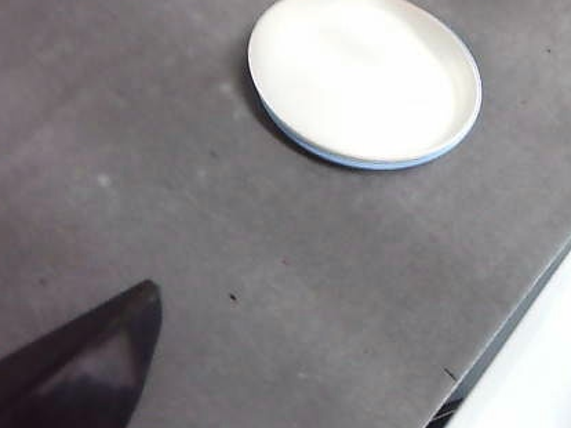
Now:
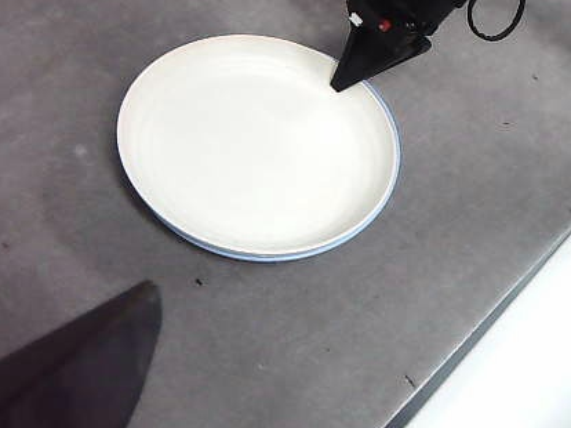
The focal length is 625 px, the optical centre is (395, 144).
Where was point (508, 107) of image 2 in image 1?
[523, 84]
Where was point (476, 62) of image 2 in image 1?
[486, 42]
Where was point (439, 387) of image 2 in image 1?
[480, 377]
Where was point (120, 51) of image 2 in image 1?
[131, 76]
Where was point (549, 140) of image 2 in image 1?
[569, 113]
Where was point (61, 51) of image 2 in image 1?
[73, 83]
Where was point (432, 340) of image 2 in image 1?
[469, 331]
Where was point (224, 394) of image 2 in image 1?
[269, 406]
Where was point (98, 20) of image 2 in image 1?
[106, 46]
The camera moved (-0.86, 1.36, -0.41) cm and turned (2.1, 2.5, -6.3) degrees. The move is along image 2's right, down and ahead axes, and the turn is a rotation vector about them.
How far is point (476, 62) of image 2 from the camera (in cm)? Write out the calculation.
In image 1: (486, 42)
Lens distortion: small
Corrected for the turn = (486, 42) rotated by (-2.1, -2.5, 6.3) degrees = (467, 75)
Parallax in y = 75 - 62 = 13 px
Pixels from centre = 75 - 144 = -69 px
Depth = (focal length * move down - pixels from centre * move ahead) / parallax = (625 * 1.36 - (-69) * (-0.41)) / 13 = (850 - 28.29) / 13 = 821.71 / 13 = 63.2 cm
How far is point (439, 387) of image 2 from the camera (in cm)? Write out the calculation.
In image 1: (480, 377)
Lens distortion: small
Corrected for the turn = (480, 377) rotated by (-2.1, -2.5, 6.3) degrees = (426, 409)
Parallax in y = 409 - 387 = 22 px
Pixels from centre = 409 - 144 = 265 px
Depth = (focal length * move down - pixels from centre * move ahead) / parallax = (625 * 1.36 - 265 * (-0.41)) / 22 = (850 - (-108.65)) / 22 = 958.65 / 22 = 43.6 cm
